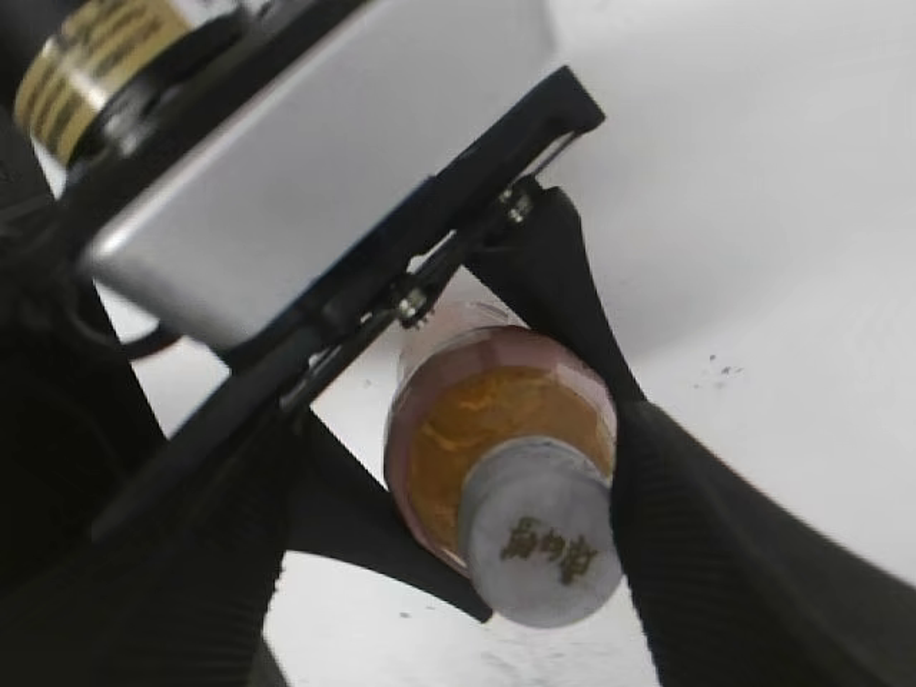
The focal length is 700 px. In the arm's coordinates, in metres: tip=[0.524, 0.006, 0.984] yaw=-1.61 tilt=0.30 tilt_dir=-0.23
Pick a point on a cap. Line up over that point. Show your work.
Cap: at (544, 547)
Where the gripper would land: (445, 422)
Error right in the image ≈ 0.015 m
Error up in the image ≈ -0.013 m
Image right, in the arm's axes = (cos(yaw), sin(yaw)) = (cos(-1.61), sin(-1.61)) = (-0.039, -0.999)
Image up, in the arm's axes = (-sin(yaw), cos(yaw)) = (0.999, -0.039)
Move = error right * image right + error up * image up = 0.015 * (-0.039, -0.999) + (-0.013) * (0.999, -0.039) = (-0.014, -0.014) m
Goal = tip + move = (0.524, 0.006) + (-0.014, -0.014) = (0.510, -0.008) m
Distance to move = sqrt((-0.014)^2 + (-0.014)^2) = 0.01980 m
Lined up before moving (within 0.02 m)? 0.01980 < 0.02, so yes
